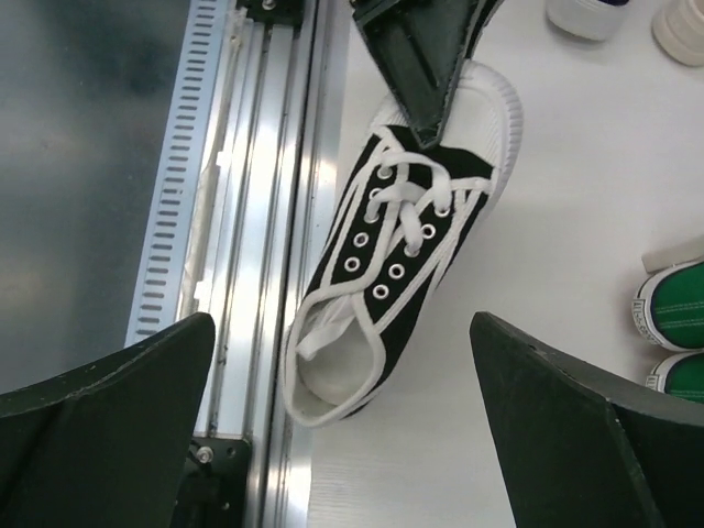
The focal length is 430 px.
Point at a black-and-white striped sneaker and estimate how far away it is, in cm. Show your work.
Pixel: (411, 204)
Opposite edges: (311, 426), (480, 64)
Span in pixels = √((480 − 311)² + (426 − 64)²) = 400 px
Physical span ≈ 23.0 cm
Distance from the camera = focal length × physical span / span in pixels = 430 × 23.0 / 400 = 24.7 cm
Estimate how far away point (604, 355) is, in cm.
38.5
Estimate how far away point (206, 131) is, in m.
0.418
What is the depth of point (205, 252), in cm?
39.1
